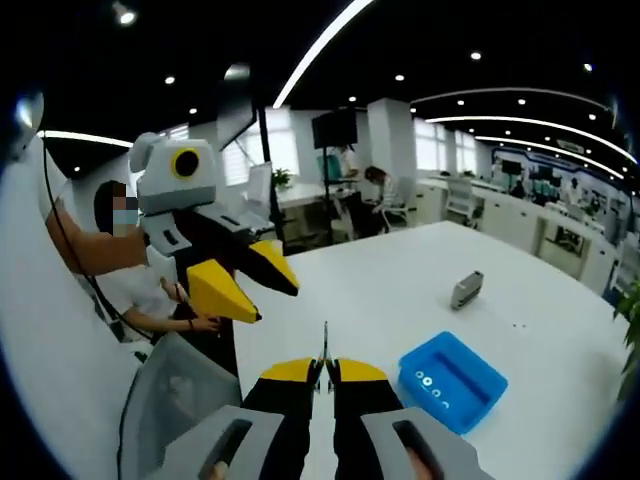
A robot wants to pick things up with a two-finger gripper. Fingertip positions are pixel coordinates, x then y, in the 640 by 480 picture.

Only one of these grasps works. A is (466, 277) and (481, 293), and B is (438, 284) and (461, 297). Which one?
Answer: A

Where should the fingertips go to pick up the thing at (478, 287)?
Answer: [[449, 287], [473, 300]]

